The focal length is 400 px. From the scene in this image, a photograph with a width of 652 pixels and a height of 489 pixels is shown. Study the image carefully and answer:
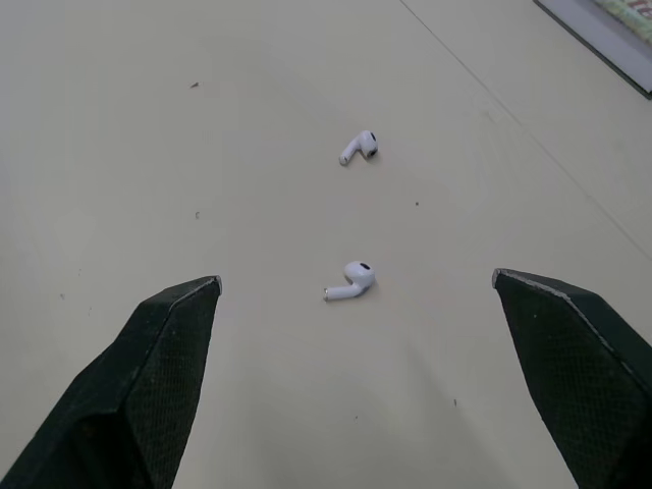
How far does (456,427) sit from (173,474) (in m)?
0.133

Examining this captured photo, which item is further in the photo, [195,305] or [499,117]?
[499,117]

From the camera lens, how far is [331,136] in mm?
267

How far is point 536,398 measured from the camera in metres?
0.084

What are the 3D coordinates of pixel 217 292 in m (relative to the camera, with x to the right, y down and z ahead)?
(-0.029, 0.012, 0.104)

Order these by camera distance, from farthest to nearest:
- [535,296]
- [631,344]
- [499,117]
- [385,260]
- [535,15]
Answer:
[535,15] > [499,117] > [385,260] > [535,296] > [631,344]

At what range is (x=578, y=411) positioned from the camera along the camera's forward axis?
0.229 feet

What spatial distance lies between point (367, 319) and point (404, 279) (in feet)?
0.109

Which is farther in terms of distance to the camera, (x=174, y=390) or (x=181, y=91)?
(x=181, y=91)

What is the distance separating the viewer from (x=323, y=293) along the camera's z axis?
21.0 centimetres

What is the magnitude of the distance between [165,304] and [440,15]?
39.7 cm

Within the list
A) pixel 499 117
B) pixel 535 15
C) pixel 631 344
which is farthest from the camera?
pixel 535 15

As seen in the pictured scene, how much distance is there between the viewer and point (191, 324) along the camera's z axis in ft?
0.267

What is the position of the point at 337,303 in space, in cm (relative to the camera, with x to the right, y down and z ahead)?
(0.5, 3.0, 20.9)

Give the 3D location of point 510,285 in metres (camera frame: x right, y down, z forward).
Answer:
(0.044, 0.010, 0.096)

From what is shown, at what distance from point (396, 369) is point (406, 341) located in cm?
1.6

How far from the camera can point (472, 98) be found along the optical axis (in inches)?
12.46

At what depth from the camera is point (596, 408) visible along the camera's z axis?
6.5 centimetres

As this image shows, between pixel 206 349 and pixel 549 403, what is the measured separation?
7.5 centimetres

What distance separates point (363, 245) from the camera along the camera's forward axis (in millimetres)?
230

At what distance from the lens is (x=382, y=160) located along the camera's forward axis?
0.864 ft

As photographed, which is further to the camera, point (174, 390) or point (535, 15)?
point (535, 15)
